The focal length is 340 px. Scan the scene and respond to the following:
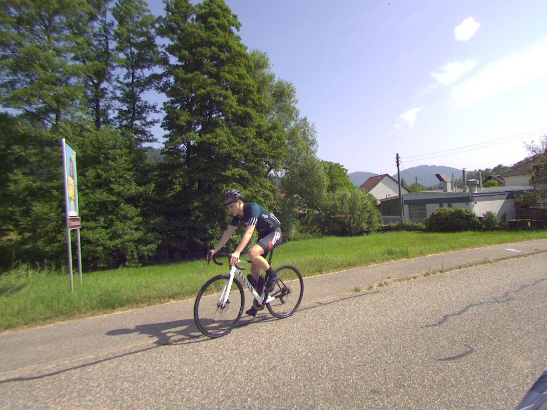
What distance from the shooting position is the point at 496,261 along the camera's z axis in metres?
8.62

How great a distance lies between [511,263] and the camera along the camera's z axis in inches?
326

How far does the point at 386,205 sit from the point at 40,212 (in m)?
49.7

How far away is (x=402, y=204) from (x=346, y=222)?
9071mm

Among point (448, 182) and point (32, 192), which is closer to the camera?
point (32, 192)

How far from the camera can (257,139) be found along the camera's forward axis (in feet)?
85.0

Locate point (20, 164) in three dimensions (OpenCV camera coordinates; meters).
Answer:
(-19.91, -3.05, 27.42)

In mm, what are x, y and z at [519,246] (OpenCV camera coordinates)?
(7976, 1309, 10759)

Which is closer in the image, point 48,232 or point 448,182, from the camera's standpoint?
point 48,232

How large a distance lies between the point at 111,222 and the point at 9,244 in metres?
5.54

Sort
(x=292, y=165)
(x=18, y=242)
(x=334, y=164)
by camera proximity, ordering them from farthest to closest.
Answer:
1. (x=334, y=164)
2. (x=292, y=165)
3. (x=18, y=242)

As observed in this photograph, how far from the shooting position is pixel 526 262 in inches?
329

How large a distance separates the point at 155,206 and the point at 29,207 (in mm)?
7118

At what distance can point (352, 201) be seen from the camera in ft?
143

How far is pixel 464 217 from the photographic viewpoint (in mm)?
36906

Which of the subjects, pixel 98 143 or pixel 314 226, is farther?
pixel 314 226

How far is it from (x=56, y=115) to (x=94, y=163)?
162 inches

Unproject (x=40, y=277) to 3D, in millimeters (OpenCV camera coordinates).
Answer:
(-13132, 3938, 19679)

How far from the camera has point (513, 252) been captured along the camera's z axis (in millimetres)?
9591

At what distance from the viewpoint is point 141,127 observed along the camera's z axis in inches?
1082

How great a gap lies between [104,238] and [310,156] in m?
23.4

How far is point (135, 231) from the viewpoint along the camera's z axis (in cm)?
2335

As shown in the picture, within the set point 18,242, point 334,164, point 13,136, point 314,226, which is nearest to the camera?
point 18,242
